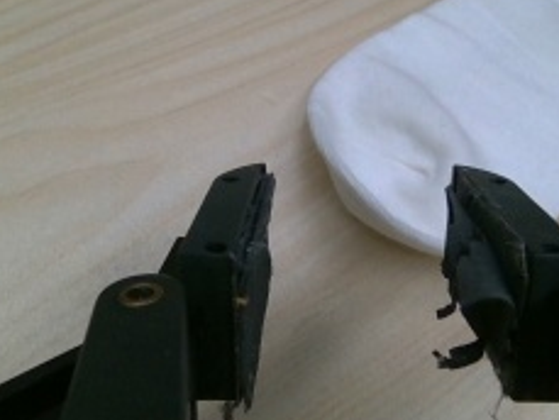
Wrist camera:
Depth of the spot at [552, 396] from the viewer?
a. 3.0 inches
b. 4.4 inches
a.

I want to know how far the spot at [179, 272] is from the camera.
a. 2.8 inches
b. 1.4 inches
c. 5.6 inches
a.

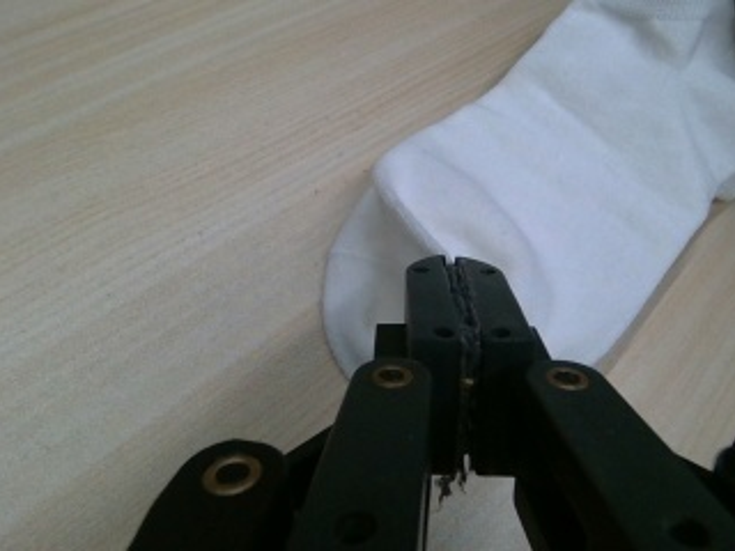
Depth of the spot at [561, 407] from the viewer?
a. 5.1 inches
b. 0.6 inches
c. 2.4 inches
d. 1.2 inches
c.

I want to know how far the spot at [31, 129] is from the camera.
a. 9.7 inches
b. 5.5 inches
b.

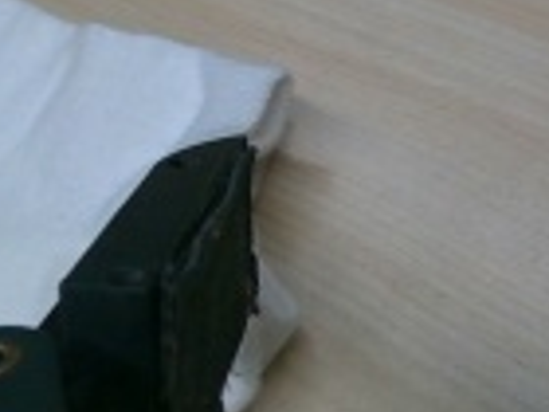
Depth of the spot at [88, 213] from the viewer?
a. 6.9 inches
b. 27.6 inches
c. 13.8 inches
a.

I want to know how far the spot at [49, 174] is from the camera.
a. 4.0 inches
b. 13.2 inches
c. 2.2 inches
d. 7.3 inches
d.

